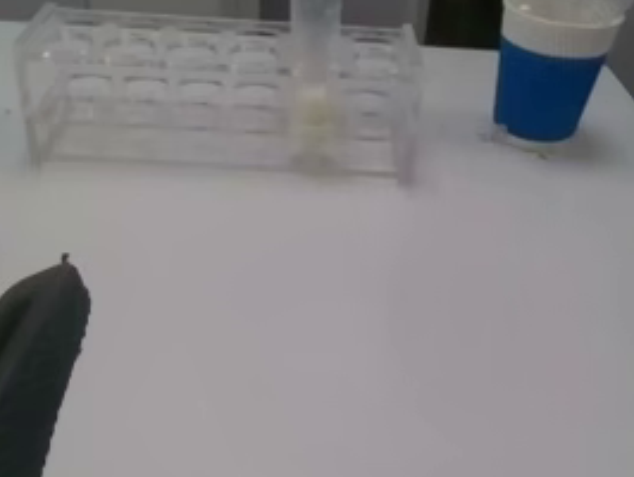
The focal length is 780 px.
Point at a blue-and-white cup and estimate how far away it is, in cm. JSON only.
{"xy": [563, 22], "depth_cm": 51.7}
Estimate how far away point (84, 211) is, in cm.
44.3
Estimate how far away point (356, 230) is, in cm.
44.4
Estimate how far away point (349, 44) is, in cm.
49.9
